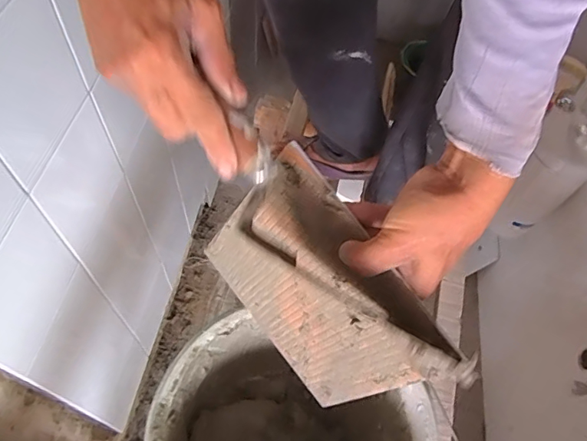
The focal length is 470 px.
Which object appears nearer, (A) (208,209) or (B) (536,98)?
(B) (536,98)

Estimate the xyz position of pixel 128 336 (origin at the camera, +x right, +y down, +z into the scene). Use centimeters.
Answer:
(-38.6, 27.3, 111.3)

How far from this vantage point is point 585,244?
101.7 cm

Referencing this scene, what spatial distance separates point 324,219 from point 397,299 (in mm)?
78

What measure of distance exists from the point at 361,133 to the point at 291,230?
377 millimetres

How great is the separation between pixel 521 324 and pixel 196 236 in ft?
3.533

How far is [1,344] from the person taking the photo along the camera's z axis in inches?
25.24

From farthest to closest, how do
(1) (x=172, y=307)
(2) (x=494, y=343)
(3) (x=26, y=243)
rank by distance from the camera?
(1) (x=172, y=307) → (2) (x=494, y=343) → (3) (x=26, y=243)

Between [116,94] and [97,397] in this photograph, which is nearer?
[116,94]

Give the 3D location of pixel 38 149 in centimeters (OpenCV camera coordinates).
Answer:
(-34.2, -9.6, 64.5)

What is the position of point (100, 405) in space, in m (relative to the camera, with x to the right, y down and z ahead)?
(-0.416, 0.400, 1.030)

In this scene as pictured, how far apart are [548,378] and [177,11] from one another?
1120 mm

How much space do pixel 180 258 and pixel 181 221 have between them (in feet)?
0.412

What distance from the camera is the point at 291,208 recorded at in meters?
0.361

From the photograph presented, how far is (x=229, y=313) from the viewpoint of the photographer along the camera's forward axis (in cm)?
47.5

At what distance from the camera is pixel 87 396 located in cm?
95.4

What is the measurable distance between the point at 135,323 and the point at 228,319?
76.1 centimetres

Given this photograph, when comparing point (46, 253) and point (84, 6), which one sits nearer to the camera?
point (84, 6)

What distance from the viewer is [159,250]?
1232mm

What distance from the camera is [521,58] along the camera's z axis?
0.900ft

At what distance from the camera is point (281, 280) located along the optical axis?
412 millimetres

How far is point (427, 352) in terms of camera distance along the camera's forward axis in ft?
0.968

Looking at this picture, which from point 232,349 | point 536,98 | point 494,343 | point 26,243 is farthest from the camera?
point 494,343
